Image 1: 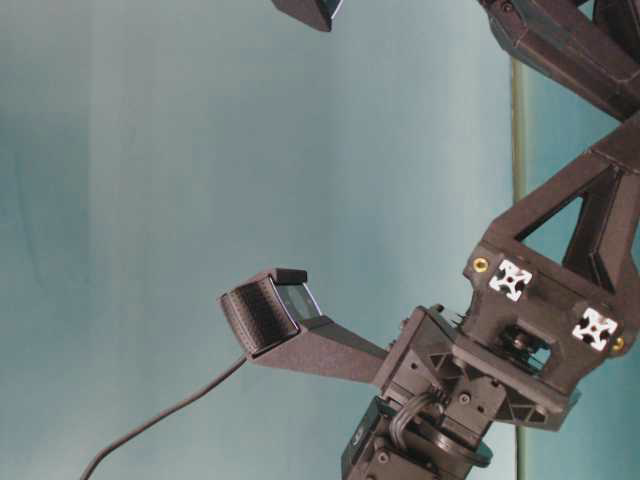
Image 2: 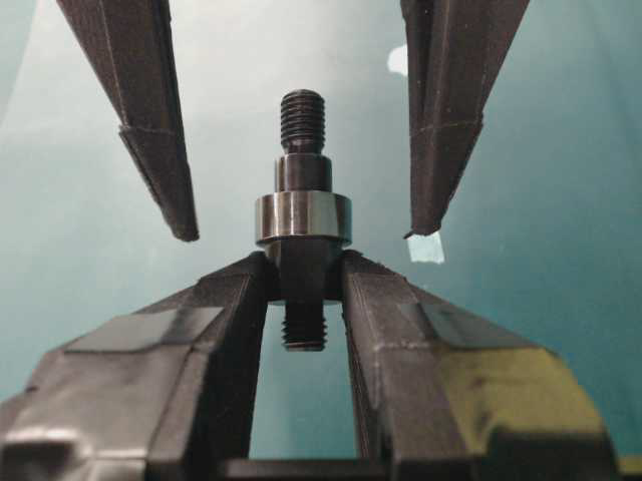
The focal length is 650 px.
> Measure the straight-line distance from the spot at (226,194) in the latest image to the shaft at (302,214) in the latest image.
The distance from the spot at (226,194) in the latest image to the shaft at (302,214) in the latest image is 4 inches.
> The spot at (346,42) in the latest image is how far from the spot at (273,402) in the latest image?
The segment joining the spot at (273,402) in the latest image and the spot at (346,42) in the latest image has a length of 6 inches.
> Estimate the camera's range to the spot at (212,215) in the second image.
The photo places the spot at (212,215) in the second image at a depth of 10 inches.
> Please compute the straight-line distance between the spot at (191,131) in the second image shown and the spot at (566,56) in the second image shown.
distance from the spot at (191,131) in the second image shown to the spot at (566,56) in the second image shown is roughly 6 inches
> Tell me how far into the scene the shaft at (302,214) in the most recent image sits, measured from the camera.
The distance from the camera to the shaft at (302,214) in the most recent image is 6 inches.
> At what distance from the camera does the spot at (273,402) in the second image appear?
The photo places the spot at (273,402) in the second image at a depth of 8 inches.
